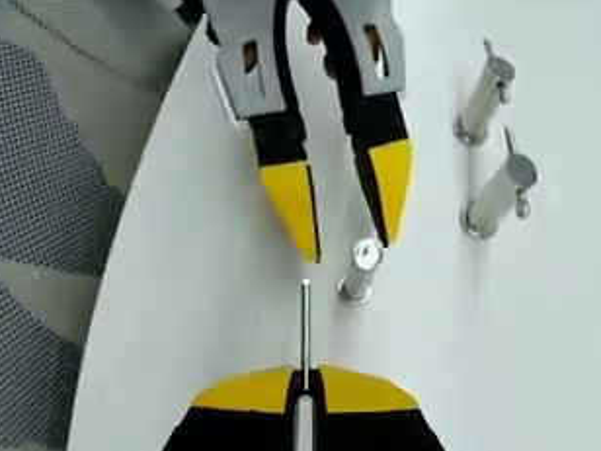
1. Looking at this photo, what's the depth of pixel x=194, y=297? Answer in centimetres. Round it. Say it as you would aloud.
twenty-three centimetres
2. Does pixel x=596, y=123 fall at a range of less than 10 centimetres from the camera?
no
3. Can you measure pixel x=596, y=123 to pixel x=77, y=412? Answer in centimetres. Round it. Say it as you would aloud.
forty-two centimetres
